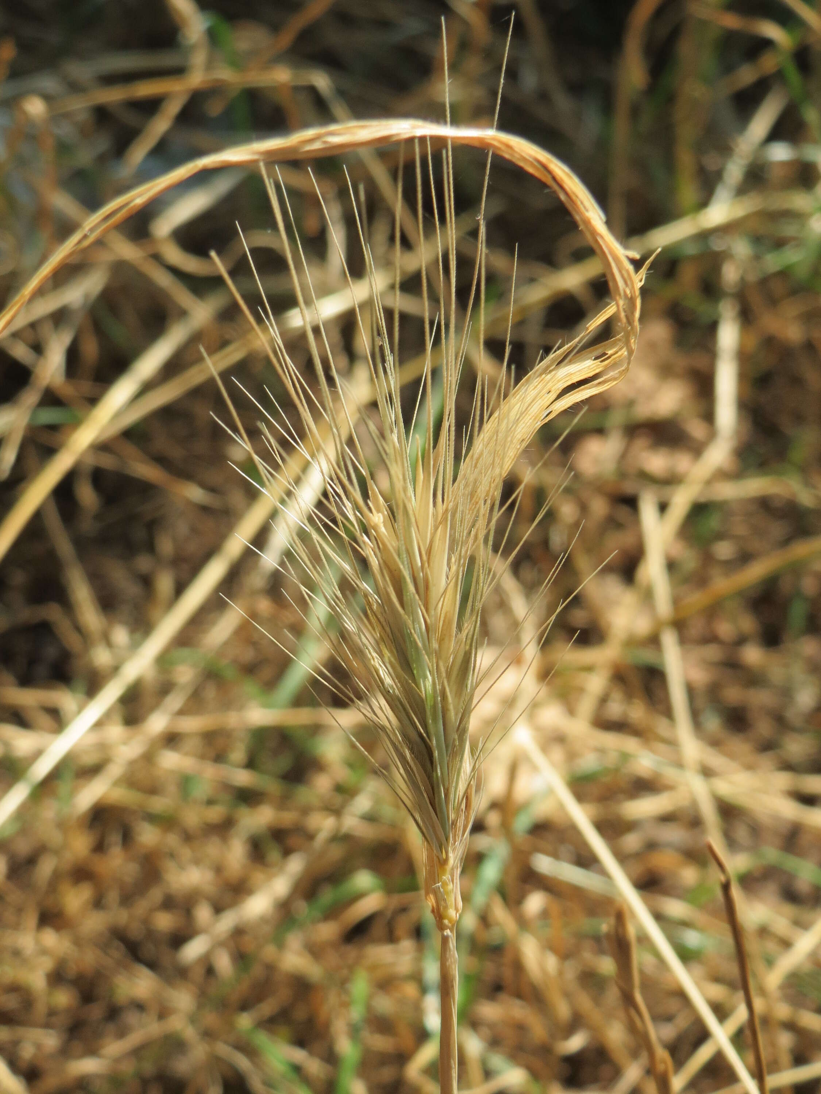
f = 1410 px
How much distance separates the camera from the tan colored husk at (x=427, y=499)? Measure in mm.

roughly 132 mm

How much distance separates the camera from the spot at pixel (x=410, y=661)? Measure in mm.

roughly 135 mm

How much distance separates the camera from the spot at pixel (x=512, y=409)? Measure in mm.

roughly 128 mm

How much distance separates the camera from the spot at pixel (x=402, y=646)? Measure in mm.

roughly 135 mm

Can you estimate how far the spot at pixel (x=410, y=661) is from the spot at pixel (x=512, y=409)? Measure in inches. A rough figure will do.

roughly 1 in

